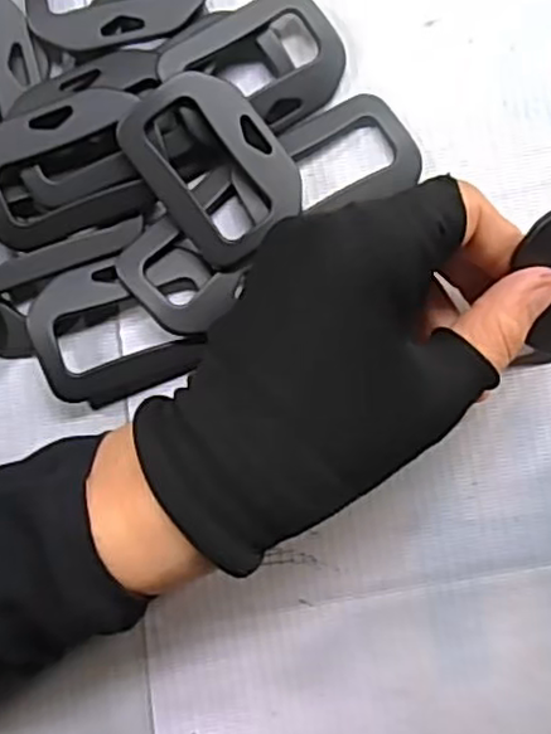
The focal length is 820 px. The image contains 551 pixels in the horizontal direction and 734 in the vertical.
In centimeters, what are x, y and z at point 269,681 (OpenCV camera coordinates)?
(-0.1, 9.8, 27.2)

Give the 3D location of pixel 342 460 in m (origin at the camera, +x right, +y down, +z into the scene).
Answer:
(0.017, 0.023, 0.211)

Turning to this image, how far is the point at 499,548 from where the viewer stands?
0.27 meters

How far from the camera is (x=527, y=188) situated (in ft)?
0.89

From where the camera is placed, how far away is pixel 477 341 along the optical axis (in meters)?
0.22

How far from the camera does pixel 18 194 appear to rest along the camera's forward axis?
0.883ft

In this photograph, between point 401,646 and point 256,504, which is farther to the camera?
point 401,646

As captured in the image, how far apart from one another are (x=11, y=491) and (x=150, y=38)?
0.15 m

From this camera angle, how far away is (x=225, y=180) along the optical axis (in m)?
0.27

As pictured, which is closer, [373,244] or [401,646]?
[373,244]

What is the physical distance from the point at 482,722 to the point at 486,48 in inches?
8.73

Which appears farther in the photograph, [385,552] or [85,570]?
[385,552]

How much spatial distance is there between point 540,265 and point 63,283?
149 mm

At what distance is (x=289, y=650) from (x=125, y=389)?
98 millimetres

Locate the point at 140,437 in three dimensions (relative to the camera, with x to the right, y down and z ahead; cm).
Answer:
(-3.6, 1.8, 22.6)

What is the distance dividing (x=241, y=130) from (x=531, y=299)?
10.6cm

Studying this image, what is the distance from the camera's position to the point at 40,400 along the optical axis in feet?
0.91

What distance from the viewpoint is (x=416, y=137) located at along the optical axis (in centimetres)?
27.3

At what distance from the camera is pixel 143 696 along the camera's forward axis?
0.27 m

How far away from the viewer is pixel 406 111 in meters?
0.27

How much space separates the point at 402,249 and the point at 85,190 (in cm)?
11.6
